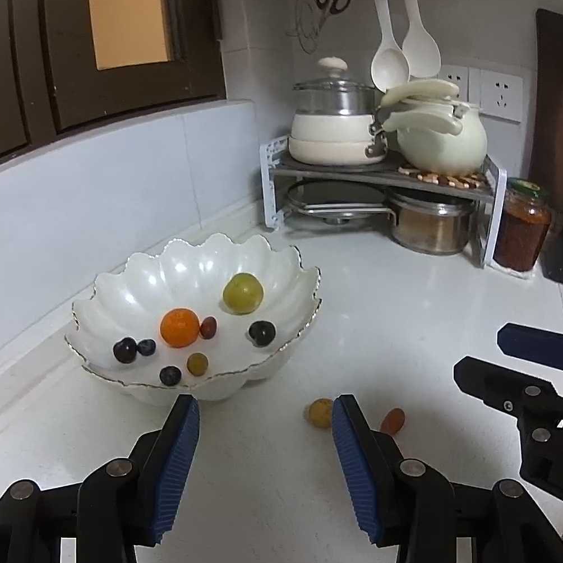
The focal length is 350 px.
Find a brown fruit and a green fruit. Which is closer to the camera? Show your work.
Brown fruit: at (395, 418), depth ≈ 27.7 cm
Green fruit: at (242, 294), depth ≈ 40.2 cm
Comparison: 27.7 < 40.2
Closer: brown fruit
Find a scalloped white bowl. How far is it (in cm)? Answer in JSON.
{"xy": [130, 301], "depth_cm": 42.9}
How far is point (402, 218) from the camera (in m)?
0.527
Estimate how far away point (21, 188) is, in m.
0.294
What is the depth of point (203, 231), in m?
0.560
